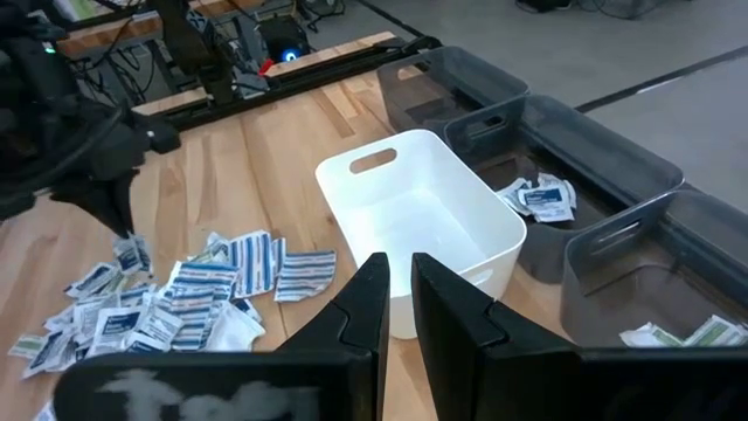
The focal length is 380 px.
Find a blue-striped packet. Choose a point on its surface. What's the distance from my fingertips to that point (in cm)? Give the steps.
Where the fingertips would meet: pixel (408, 273), depth ≈ 10.9 cm
Blue-striped packet: pixel (307, 270), depth ≈ 40.3 cm
Ahead = object depth − fingertip depth = 40.3 − 10.9 = 29.4 cm
Right of the fingertips ≈ -7.8 cm
Down from the fingertips ≈ 4.7 cm
Straight-line distance = √(ahead² + right² + down²) = √(29.4² + (-7.8)² + 4.7²) = 30.8 cm
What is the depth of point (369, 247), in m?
0.416
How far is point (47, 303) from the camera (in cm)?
42.8
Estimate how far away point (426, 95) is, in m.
0.631
